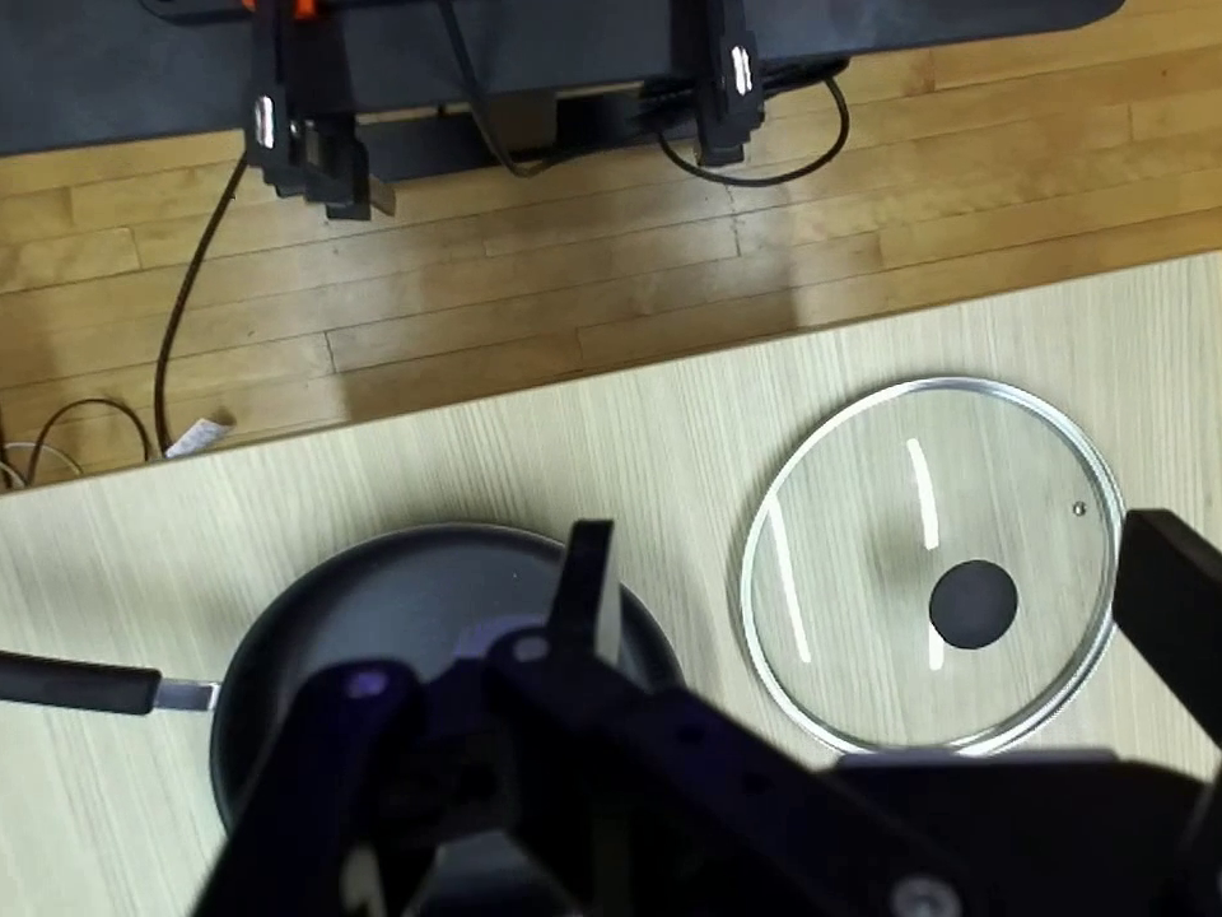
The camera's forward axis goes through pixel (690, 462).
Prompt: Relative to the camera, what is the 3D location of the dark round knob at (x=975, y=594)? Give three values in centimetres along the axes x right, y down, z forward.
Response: 17.5, 8.3, 57.6

